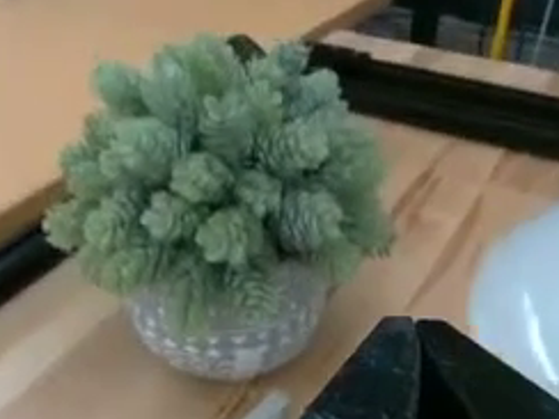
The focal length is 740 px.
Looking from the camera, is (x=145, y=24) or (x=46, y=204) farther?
(x=145, y=24)

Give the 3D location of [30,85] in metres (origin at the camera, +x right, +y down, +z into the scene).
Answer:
(-0.209, -0.104, 0.642)

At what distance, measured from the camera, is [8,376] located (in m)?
0.340

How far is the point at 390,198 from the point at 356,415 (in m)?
0.411

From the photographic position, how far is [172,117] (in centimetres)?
27.8

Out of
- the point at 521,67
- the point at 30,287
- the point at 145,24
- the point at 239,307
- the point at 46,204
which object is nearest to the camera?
the point at 239,307

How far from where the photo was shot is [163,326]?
1.017 feet

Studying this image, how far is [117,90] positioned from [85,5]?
0.595 metres

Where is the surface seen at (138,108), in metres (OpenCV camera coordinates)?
(-0.054, -0.039, 0.290)

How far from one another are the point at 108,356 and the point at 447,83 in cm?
36.7

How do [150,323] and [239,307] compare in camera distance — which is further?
[150,323]

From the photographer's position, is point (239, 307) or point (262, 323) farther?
point (262, 323)

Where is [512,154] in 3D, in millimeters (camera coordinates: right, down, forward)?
(169, -40, 530)

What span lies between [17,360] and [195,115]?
155 millimetres

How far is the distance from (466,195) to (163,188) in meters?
0.264

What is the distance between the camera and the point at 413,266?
0.413 metres

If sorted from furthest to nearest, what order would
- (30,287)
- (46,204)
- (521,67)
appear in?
(521,67), (46,204), (30,287)

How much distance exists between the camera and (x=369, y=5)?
887mm

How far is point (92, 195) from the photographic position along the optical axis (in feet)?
0.966

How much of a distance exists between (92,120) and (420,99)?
0.337 meters

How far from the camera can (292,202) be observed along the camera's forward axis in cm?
27.4

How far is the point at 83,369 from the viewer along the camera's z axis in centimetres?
34.3

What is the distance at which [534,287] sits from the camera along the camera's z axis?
15.3cm
